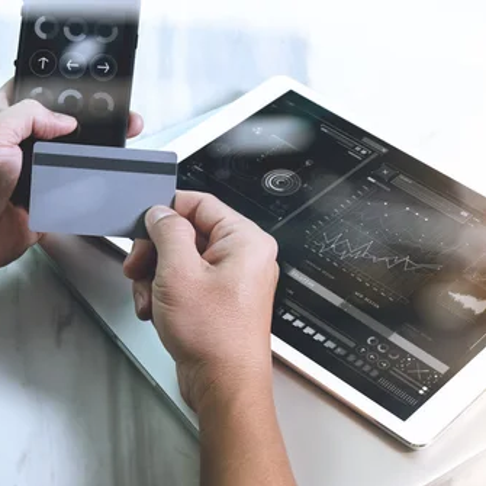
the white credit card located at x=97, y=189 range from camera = 84 cm
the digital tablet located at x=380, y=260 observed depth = 92 cm
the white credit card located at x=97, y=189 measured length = 9 cm
